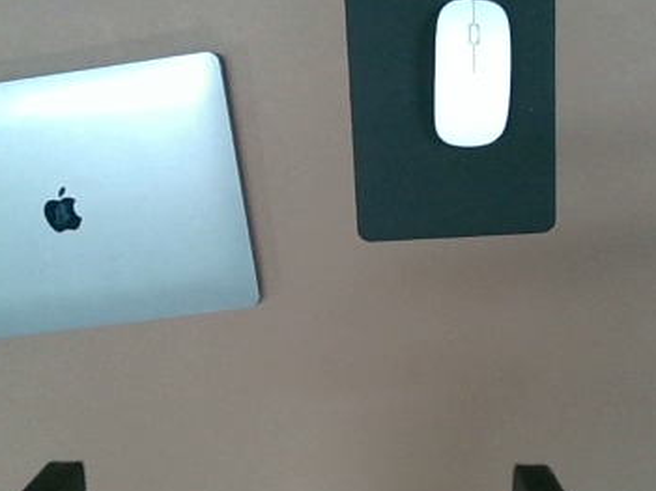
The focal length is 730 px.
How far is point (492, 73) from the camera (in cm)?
55.6
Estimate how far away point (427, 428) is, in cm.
64.6
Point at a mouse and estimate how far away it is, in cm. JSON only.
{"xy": [473, 38], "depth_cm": 55.0}
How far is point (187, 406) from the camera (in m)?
0.644
